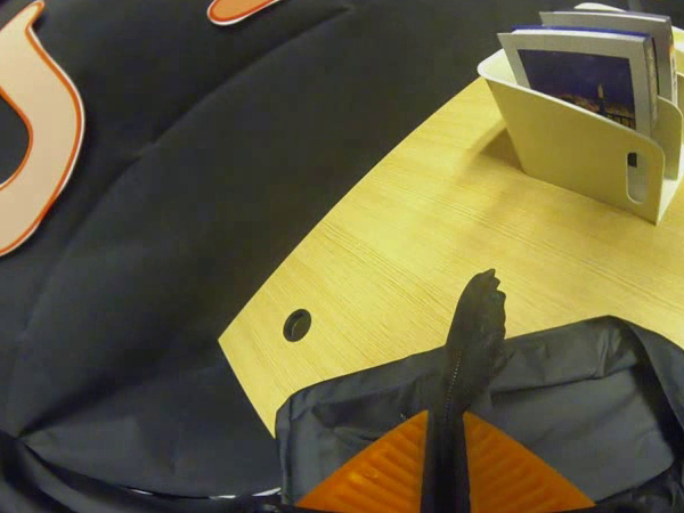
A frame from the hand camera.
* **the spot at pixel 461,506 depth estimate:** 0.069 metres.
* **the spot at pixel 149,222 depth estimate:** 0.472 metres.
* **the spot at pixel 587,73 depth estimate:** 0.250 metres.
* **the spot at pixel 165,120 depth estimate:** 0.409 metres.
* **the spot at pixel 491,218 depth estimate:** 0.454 metres.
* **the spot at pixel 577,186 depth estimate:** 0.386 metres.
